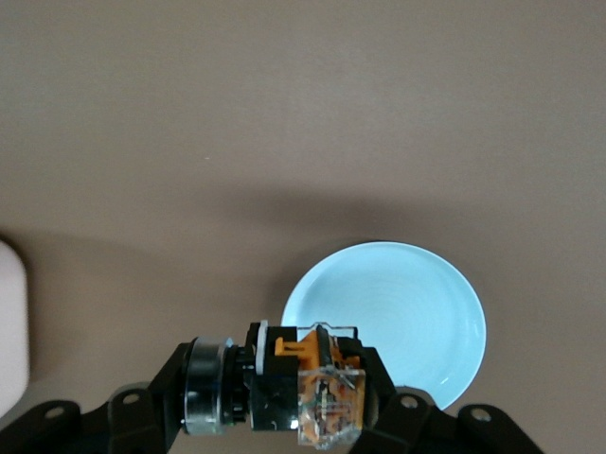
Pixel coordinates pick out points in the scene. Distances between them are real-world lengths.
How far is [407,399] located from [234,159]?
10.49 inches

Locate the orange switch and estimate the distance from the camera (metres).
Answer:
[312,388], 0.129 metres

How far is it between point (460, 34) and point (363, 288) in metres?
0.232

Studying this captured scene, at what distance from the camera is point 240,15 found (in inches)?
12.10

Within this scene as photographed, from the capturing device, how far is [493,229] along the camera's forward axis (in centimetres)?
32.7

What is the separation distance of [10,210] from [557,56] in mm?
512

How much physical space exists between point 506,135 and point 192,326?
341 millimetres

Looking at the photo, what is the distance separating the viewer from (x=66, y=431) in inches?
3.90

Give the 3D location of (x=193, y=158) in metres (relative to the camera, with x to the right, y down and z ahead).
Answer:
(-0.102, -0.064, 0.334)

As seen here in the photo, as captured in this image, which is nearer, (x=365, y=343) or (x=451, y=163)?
(x=451, y=163)

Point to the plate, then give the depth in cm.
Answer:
(402, 323), 34.8 cm

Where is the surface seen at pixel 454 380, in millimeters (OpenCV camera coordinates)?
(141, 144, 344)

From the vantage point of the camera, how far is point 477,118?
0.310m

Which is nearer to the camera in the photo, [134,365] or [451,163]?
[451,163]

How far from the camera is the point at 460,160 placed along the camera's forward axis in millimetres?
318

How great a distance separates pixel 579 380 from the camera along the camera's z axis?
0.349 meters

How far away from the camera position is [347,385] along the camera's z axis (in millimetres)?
129

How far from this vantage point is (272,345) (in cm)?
14.0

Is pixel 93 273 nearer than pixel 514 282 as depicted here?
No
